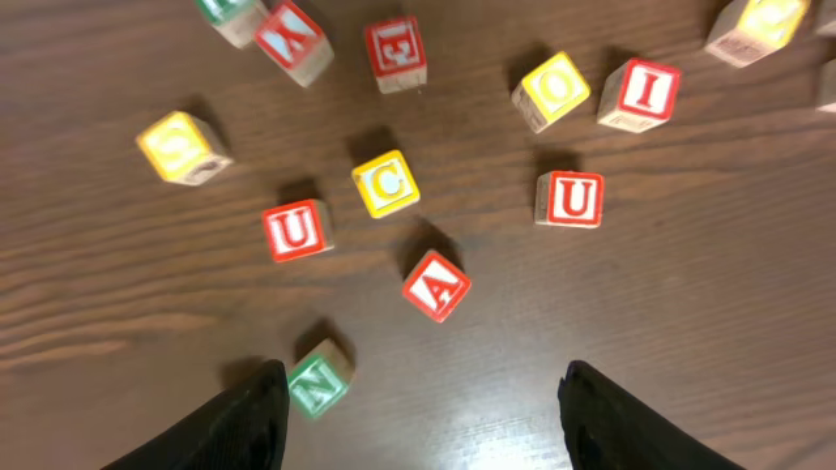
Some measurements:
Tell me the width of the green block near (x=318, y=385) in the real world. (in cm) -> 3 cm
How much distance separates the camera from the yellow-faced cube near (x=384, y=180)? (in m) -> 0.24 m
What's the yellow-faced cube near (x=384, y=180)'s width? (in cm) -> 3 cm
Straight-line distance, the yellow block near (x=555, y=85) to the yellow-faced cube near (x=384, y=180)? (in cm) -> 11 cm
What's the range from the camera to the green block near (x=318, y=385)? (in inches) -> 10 in
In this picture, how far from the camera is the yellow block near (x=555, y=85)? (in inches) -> 9 in
